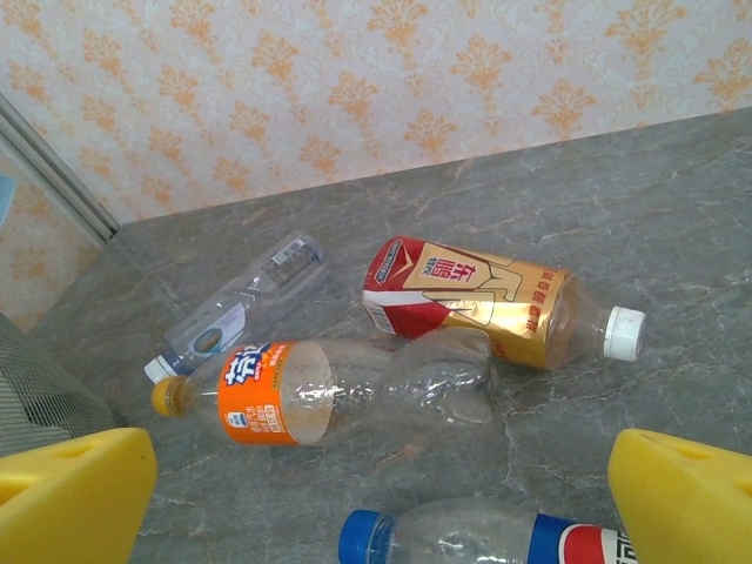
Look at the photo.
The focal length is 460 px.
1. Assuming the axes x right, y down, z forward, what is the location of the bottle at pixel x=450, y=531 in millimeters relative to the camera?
(33, 118, 213)
